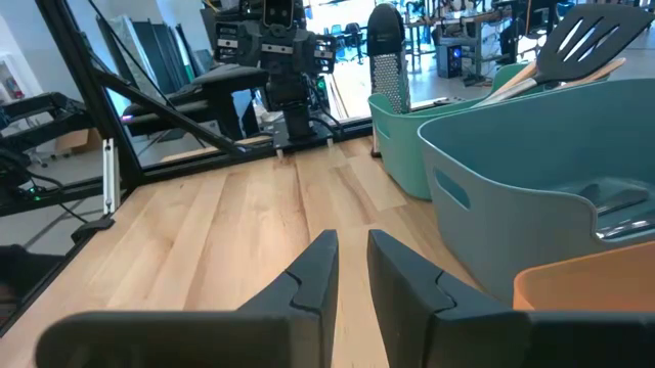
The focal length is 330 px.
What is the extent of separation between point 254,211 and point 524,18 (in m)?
5.206

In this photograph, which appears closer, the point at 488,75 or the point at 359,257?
the point at 359,257

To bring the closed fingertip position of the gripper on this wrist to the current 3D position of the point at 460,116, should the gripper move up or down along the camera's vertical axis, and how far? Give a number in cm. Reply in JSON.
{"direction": "up", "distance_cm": 9.3}

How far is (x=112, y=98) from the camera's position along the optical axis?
25.09 inches

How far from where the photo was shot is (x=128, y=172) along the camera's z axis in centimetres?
67.3

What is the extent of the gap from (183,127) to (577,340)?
0.716 m

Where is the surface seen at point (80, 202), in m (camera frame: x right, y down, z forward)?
(-0.502, 0.036, 0.675)

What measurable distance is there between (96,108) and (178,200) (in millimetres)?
247

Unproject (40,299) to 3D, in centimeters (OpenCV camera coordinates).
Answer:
(-33.7, 13.5, 39.0)

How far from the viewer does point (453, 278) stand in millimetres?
71

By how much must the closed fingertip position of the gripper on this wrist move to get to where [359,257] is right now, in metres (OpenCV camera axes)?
(0.027, 0.059, 0.249)

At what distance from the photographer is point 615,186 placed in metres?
0.375

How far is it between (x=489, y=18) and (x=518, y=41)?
50.7cm

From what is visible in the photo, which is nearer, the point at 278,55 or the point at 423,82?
the point at 278,55

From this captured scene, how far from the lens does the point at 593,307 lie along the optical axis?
21.0 centimetres

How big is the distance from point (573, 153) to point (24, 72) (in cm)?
531.5

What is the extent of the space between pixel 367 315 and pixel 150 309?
224 mm

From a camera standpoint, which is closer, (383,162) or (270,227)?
(270,227)

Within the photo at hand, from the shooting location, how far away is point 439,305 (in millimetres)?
60

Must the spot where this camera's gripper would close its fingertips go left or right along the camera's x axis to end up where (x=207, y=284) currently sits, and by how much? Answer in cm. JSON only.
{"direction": "left", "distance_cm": 13.9}

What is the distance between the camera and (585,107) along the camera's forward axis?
365 millimetres

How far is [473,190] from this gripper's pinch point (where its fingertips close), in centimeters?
15.8

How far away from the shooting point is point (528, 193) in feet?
0.644

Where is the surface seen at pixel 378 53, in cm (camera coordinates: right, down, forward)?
(8.7, -21.5, 54.1)

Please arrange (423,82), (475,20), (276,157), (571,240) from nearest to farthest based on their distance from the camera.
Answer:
(571,240) < (276,157) < (475,20) < (423,82)

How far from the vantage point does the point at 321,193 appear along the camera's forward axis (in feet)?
1.675

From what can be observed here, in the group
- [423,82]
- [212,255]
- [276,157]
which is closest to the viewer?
[212,255]
